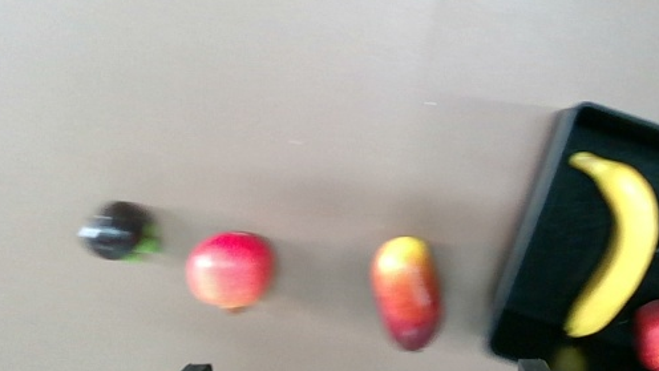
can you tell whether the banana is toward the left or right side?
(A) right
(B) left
(A)
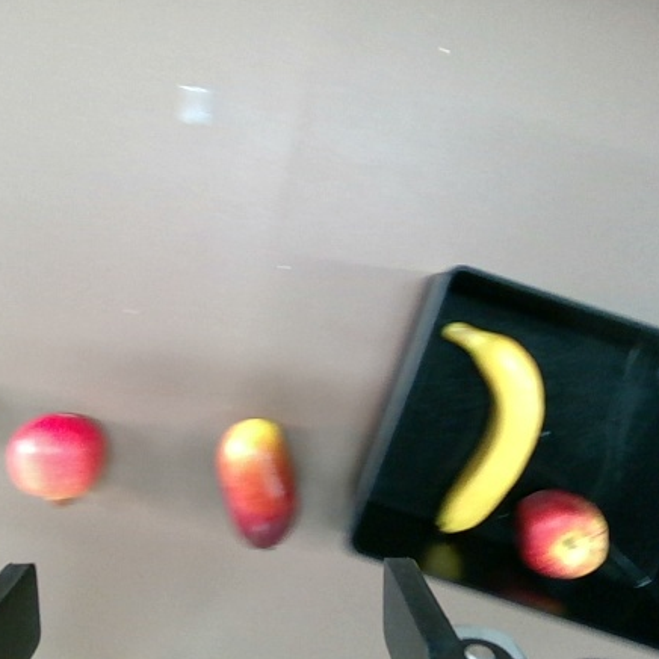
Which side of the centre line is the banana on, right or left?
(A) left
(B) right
(B)
